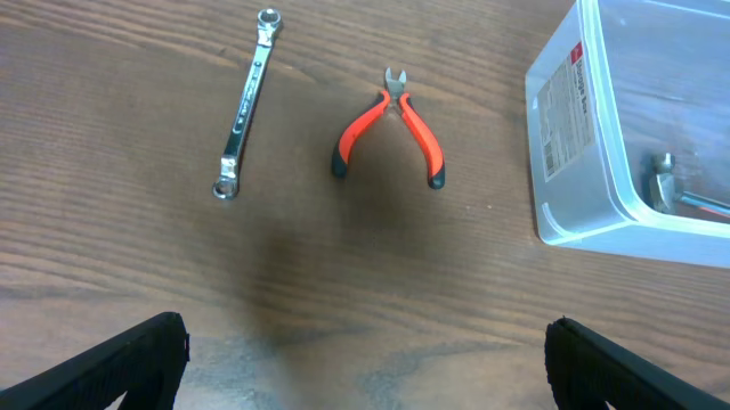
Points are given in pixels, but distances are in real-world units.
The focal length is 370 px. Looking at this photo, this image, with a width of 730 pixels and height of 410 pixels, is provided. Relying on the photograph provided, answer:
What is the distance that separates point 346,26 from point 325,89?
0.229 feet

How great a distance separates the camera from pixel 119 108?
0.265 metres

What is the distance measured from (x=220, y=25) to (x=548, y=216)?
29.6 centimetres

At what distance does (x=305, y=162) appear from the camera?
0.896 feet

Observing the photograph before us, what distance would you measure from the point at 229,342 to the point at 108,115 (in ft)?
0.600

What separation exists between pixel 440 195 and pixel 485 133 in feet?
0.236

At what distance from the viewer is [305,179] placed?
269mm

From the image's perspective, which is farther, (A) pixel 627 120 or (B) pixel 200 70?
(A) pixel 627 120

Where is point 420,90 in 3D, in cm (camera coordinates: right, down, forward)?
(4.5, -9.7, 31.2)

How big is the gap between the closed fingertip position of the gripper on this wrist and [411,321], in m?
0.159

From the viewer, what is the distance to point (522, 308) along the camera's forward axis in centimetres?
26.1

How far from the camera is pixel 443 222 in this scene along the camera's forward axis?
27.4 cm

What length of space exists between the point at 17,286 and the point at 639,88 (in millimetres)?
507

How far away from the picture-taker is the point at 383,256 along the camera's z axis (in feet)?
0.847

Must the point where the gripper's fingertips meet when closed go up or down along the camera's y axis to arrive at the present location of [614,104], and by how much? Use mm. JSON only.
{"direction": "up", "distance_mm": 87}

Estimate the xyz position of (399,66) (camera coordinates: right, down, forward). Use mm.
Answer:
(28, -119, 317)

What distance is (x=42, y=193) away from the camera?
0.237 meters

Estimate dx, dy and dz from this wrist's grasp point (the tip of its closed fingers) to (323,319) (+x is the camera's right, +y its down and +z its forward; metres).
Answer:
(-0.027, 0.040, 0.142)

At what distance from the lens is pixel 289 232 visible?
9.98 inches

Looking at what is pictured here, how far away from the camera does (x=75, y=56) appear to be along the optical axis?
0.274 meters

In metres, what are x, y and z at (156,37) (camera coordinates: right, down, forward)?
(-0.167, -0.134, 0.290)

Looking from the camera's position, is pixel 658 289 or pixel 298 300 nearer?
pixel 298 300

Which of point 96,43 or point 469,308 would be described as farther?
point 96,43

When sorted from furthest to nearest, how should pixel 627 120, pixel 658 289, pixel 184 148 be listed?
pixel 627 120, pixel 658 289, pixel 184 148

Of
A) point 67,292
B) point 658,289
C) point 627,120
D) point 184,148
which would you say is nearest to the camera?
point 67,292

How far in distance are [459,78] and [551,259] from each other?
0.555ft

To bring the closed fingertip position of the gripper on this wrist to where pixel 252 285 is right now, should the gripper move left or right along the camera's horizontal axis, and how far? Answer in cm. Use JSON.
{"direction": "left", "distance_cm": 7.3}
